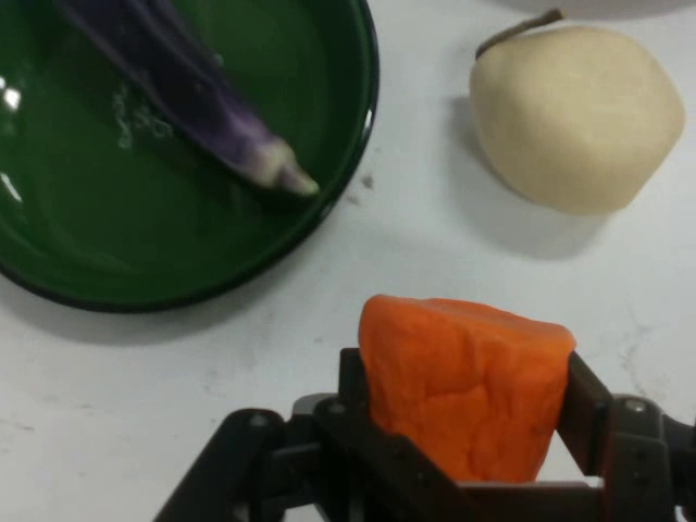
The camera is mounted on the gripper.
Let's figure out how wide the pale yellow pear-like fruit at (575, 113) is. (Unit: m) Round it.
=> 0.09m.
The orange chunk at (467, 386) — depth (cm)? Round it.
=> 16cm.
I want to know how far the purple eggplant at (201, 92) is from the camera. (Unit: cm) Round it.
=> 31cm.
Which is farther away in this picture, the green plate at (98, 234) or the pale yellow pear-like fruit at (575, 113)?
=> The green plate.
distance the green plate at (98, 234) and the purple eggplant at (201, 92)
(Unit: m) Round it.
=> 0.09m.
